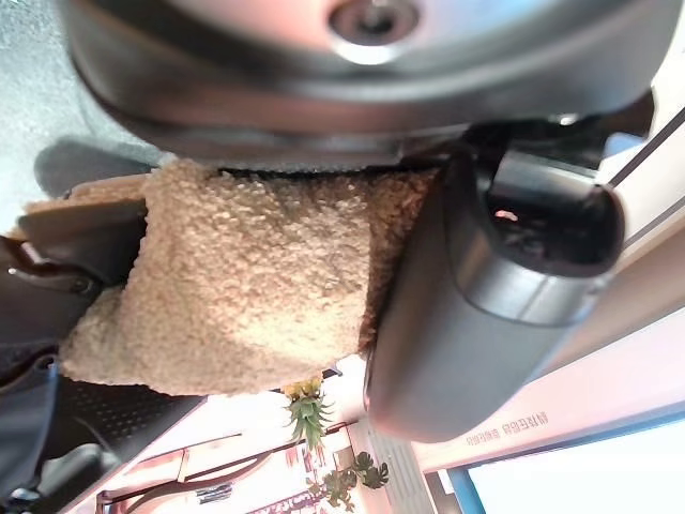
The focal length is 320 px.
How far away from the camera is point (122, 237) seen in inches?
3.72

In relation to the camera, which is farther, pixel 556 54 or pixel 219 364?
pixel 219 364

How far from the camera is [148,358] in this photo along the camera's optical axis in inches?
3.40

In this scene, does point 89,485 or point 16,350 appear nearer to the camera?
point 16,350

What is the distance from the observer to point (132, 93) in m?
0.052

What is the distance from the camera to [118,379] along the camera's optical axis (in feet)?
0.308

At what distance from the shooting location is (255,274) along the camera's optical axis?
7.8 centimetres

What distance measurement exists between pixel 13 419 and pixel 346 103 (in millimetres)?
140

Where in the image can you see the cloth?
[246,289]

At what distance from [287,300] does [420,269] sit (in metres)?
0.033

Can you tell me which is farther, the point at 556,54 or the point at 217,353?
the point at 217,353

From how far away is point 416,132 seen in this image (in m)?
0.058

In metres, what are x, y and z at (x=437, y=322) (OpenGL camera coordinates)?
(0.015, -0.010, -0.062)

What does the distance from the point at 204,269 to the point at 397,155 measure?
52mm

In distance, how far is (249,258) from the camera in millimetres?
77

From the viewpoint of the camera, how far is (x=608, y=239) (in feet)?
0.181

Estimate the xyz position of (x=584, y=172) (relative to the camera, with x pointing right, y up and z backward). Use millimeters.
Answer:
(38, 16, -55)

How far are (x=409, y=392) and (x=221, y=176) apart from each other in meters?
0.065
